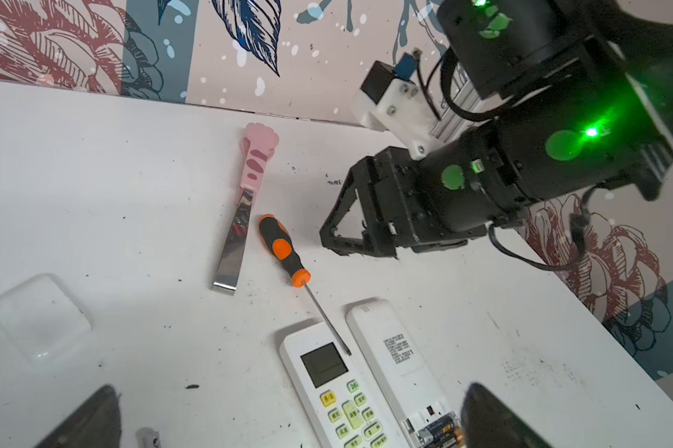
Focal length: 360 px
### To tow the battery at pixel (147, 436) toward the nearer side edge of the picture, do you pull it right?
No.

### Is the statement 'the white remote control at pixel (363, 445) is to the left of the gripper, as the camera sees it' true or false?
False.

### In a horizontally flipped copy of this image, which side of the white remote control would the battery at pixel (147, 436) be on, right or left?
Right.

